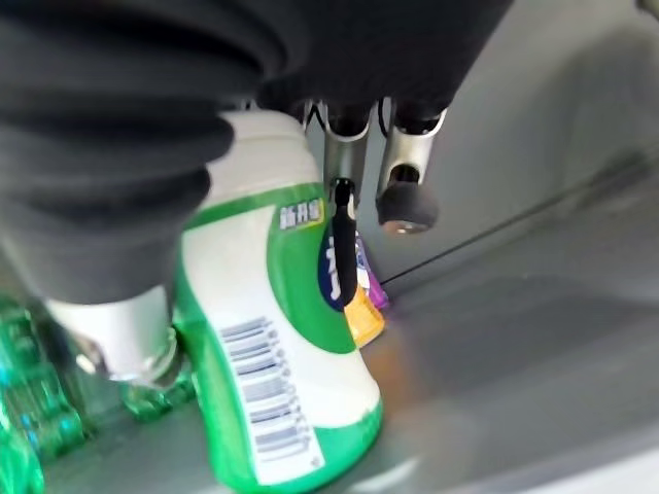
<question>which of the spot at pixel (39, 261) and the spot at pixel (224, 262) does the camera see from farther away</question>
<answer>The spot at pixel (224, 262).</answer>
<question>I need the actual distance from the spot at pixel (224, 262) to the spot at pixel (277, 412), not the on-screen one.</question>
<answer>1.5 inches.</answer>
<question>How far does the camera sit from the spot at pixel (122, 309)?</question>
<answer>2.6 inches.</answer>
